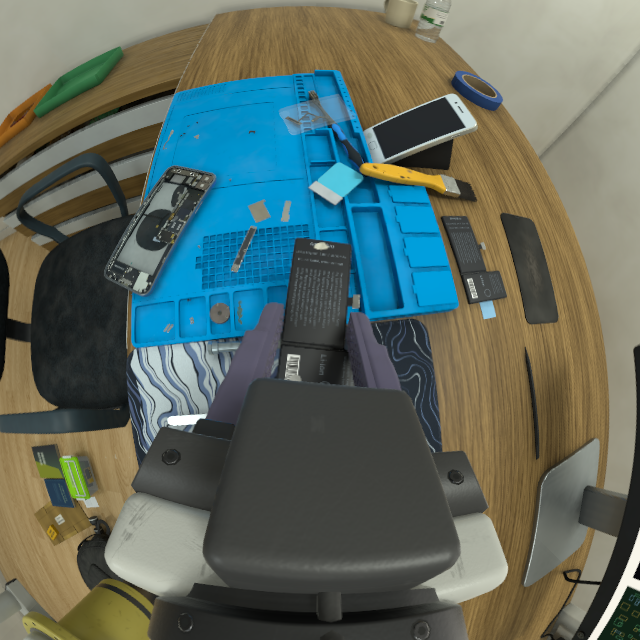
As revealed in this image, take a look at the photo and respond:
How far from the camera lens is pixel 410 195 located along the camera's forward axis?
0.270 m

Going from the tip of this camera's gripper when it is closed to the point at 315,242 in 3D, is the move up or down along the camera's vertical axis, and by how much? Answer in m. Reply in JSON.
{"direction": "up", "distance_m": 0.053}

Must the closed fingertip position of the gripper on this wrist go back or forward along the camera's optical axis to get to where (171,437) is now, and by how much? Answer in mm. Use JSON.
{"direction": "back", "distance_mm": 113}

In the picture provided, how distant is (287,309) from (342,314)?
0.035m

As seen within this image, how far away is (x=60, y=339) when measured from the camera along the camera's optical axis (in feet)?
1.594

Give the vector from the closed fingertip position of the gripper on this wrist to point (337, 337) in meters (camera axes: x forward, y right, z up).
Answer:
(0.001, 0.013, -0.011)

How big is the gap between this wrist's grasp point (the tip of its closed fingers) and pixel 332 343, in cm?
1.8

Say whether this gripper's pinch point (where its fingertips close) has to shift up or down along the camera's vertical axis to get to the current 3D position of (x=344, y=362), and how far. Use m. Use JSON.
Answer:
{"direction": "down", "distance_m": 0.026}

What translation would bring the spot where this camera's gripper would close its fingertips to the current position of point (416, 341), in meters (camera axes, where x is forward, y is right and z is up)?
(0.084, 0.095, -0.020)

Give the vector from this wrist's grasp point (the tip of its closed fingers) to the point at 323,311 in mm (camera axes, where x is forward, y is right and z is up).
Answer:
(4, 5, 5)

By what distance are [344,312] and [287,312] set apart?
0.117 ft

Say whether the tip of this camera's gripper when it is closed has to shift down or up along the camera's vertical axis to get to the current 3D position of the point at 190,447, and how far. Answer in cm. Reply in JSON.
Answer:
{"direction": "down", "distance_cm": 2.9}

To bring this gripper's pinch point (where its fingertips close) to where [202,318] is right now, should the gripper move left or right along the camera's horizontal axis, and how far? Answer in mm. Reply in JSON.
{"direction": "left", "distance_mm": 107}

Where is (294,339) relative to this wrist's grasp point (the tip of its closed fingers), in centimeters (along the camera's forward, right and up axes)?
(-0.1, -1.3, -1.2)

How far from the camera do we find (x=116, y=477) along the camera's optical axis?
2.679 feet

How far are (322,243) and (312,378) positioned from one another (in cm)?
9.0

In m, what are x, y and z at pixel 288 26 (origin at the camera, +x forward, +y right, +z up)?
(0.391, -0.076, 0.705)

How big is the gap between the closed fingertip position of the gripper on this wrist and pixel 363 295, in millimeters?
90

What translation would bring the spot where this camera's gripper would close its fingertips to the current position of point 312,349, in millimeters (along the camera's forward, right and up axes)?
(-2, -2, -18)

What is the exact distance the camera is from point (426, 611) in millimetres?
22
